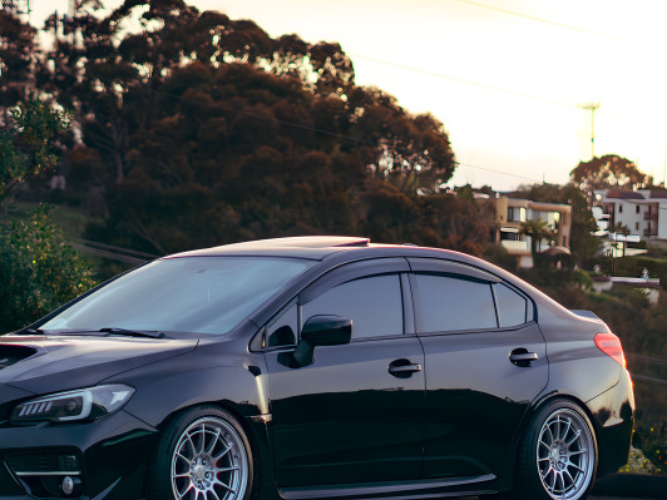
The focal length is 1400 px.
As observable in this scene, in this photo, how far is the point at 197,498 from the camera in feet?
24.1

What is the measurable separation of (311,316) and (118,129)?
46.8m

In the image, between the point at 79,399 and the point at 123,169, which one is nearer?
the point at 79,399

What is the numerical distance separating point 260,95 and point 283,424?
44.1 metres

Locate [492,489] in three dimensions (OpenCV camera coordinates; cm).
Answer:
(99, 149, 869)

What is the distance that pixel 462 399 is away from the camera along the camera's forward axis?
28.0 feet

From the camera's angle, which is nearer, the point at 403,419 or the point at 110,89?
the point at 403,419

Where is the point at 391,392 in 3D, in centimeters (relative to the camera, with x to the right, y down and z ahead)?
(34, 84, 821)

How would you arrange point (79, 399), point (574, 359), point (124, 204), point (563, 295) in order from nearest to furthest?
1. point (79, 399)
2. point (574, 359)
3. point (124, 204)
4. point (563, 295)

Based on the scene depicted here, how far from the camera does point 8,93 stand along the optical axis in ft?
174

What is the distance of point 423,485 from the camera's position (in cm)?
837

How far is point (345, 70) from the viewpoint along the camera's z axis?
2195 inches

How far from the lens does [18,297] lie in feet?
64.1

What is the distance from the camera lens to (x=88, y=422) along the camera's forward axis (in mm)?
7021

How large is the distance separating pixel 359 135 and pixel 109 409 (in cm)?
4653

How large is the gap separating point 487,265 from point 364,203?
41.6m

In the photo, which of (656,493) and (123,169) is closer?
(656,493)

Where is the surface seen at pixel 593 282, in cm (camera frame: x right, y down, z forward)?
(1478, 185, 7933)

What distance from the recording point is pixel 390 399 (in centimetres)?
820

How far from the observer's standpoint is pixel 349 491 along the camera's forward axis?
26.3 feet

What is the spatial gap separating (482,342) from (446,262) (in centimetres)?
56

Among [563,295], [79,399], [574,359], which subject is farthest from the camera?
[563,295]

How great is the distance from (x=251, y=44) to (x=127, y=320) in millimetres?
46570
